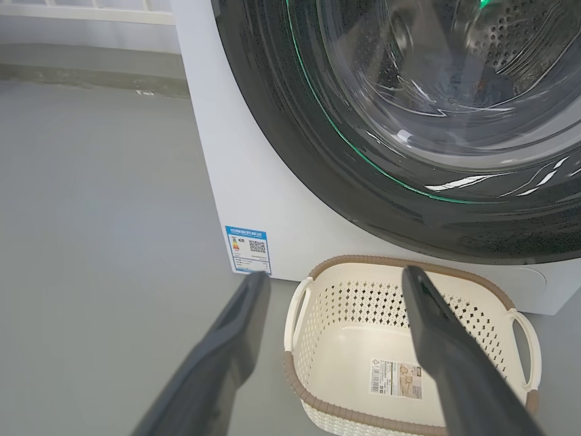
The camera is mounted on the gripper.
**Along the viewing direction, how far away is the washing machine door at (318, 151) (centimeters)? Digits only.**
35.7

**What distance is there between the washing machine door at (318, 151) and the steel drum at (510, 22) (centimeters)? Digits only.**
22.3

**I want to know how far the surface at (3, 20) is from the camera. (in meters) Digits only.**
1.158

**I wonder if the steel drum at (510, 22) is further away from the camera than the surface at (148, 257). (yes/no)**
No

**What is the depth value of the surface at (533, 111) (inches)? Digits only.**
12.4

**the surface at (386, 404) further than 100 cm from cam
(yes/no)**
No

